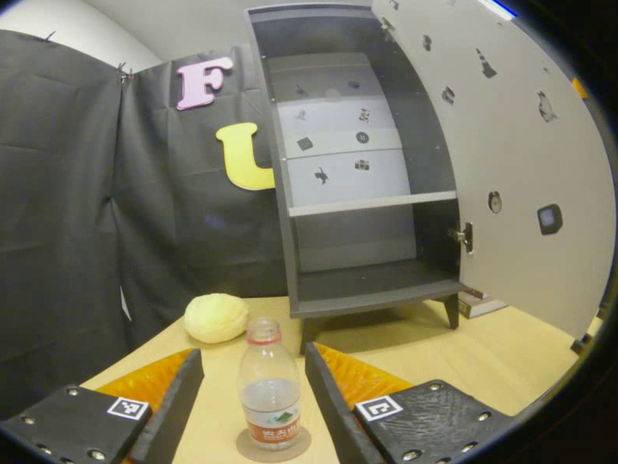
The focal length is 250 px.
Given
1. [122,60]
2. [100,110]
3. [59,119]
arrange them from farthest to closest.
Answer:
[122,60] > [100,110] > [59,119]

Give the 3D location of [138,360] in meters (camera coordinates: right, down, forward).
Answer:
(-0.391, 0.369, 0.423)

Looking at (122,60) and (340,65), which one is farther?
(122,60)

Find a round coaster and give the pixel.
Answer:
[294, 451]

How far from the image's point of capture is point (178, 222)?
88.5 cm

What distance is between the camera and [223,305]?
0.573 m

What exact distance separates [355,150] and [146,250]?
3.041ft

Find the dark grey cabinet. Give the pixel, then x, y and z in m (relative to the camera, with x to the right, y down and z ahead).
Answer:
(364, 176), at (0.178, -0.193, 0.745)

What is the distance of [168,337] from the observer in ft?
1.865

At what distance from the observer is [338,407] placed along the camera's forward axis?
0.078 metres

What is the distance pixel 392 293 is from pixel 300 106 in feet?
2.258

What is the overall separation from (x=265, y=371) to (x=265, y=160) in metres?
0.835

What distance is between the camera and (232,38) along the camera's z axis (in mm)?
1736

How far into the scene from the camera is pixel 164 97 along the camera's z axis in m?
0.868

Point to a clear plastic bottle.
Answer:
(269,393)

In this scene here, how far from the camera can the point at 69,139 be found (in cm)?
57.2

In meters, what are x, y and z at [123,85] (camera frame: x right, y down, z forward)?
(-0.936, -0.920, 0.826)

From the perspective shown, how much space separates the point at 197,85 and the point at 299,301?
112.8cm

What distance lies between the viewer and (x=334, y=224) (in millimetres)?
743

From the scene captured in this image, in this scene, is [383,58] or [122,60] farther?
[122,60]

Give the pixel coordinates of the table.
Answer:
(457, 354)
